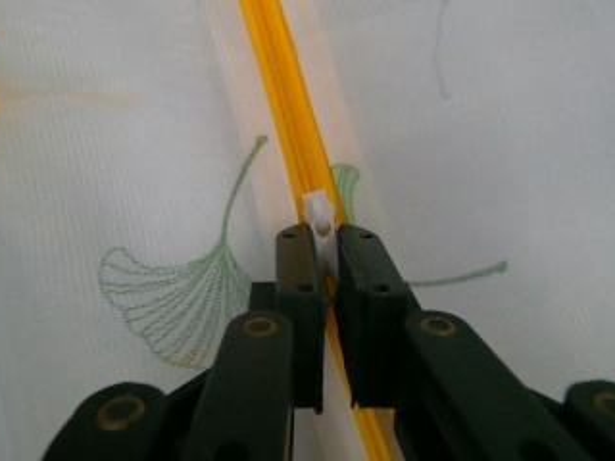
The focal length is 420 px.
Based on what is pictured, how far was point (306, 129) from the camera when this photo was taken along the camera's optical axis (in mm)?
118

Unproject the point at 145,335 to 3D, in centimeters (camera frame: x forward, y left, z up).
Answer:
(10.4, 4.1, -2.7)

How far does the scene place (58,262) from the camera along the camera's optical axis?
9.1 cm

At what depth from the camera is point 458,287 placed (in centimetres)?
11.8

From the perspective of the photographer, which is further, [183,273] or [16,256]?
[183,273]

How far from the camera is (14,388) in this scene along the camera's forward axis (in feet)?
0.284

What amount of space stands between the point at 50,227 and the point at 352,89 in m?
0.090

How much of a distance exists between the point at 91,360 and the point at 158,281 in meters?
0.028

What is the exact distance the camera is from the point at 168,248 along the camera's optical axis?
0.379 ft

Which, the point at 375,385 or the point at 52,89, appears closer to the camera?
the point at 375,385

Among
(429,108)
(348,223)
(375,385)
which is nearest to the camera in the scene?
(375,385)

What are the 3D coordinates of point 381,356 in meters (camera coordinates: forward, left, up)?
(0.074, -0.013, -0.022)

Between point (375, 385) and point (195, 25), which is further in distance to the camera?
point (195, 25)

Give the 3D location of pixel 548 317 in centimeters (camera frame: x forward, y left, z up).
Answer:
(12.7, -7.2, -2.6)

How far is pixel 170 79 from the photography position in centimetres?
12.0

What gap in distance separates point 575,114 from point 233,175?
0.359ft

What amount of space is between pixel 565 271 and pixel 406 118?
2.65 inches

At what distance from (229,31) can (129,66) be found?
31 millimetres

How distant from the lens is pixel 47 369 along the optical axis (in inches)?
3.48

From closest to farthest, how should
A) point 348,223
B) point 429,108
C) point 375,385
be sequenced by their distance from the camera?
point 375,385 → point 348,223 → point 429,108

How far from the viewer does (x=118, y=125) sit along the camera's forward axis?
4.53 inches

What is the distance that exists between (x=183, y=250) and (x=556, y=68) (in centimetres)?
12.9

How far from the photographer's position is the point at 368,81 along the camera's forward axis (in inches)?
5.01
